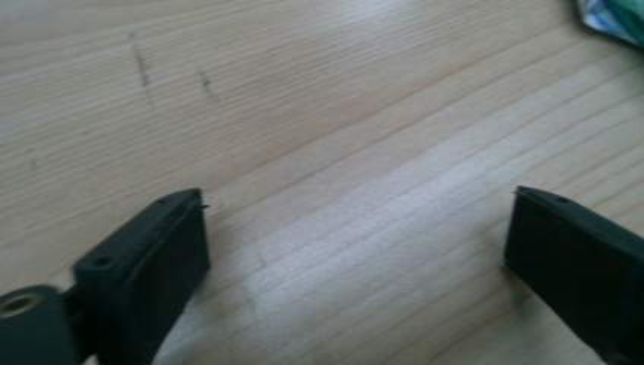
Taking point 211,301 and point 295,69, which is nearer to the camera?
point 211,301

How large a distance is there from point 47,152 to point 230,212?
2.83 inches

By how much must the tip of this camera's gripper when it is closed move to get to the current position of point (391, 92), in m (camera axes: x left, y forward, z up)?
(-0.016, 0.008, 0.041)

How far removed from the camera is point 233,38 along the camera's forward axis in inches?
5.32

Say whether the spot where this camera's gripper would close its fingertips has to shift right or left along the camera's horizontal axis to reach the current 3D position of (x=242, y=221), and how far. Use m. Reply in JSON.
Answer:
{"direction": "left", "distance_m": 0.035}

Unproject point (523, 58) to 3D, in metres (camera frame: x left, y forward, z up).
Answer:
(-0.078, 0.127, 0.048)

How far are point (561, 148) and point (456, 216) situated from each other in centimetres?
4.6

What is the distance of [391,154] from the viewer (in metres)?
0.112

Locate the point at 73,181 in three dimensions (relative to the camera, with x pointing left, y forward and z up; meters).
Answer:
(0.085, 0.111, 0.000)

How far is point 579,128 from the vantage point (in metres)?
0.114

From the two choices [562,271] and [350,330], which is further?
[350,330]

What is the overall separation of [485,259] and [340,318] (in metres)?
0.046

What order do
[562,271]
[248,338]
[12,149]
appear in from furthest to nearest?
[12,149] → [248,338] → [562,271]

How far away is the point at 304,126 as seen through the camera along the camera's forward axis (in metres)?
0.117

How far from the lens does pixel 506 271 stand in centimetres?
9.6

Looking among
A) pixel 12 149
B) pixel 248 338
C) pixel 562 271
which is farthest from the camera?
pixel 12 149

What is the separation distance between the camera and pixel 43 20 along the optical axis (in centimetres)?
14.2

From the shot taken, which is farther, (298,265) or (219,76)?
(219,76)

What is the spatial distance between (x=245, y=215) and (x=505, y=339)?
82 millimetres

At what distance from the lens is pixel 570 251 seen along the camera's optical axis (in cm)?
6.6

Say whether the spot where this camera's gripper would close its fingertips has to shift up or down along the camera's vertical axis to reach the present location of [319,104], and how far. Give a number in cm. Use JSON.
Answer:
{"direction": "up", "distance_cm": 3.6}

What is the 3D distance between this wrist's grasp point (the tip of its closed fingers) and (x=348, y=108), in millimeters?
35

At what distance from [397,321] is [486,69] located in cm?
9.8

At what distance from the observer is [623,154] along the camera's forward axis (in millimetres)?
109

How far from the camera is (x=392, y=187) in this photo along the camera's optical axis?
0.107 metres

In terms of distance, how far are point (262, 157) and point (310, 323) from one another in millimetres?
55

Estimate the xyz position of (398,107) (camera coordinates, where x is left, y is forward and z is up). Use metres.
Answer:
(-0.028, 0.119, 0.027)
